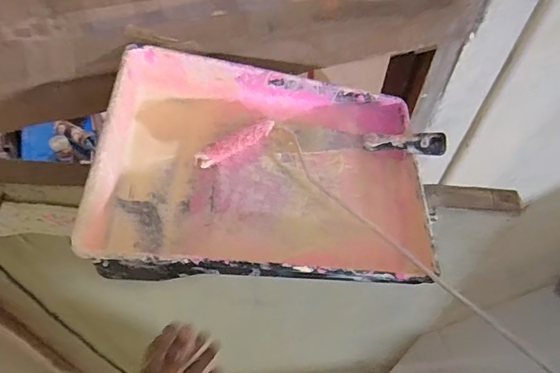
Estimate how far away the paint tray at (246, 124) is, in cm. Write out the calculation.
Edge pixels: (71, 231), (432, 235)
Actual size ≈ 40.4 cm
Apparent size = √((432 − 71)² + (235 − 231)²) = 361 px
Focal length ≈ 450 px
Distance from the camera = focal length × actual size ÷ apparent size = 450 × 40.4 ÷ 361 = 50.4 cm
